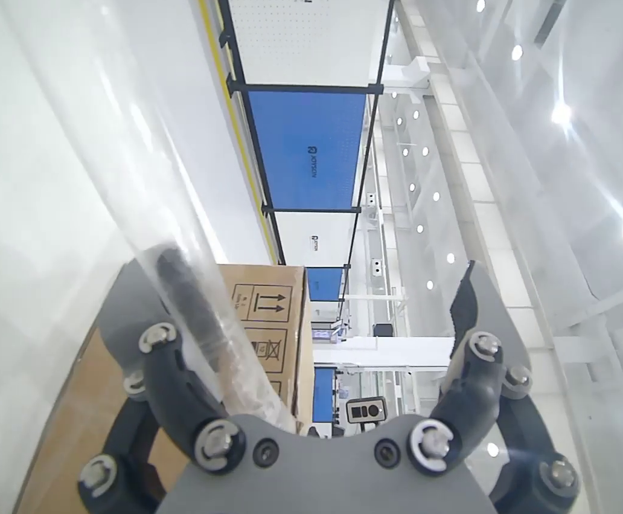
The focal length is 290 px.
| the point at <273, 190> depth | 324.7 cm. |
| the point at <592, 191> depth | 579.1 cm. |
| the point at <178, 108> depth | 151.3 cm. |
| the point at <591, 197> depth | 582.1 cm. |
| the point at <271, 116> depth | 242.8 cm. |
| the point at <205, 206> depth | 190.2 cm. |
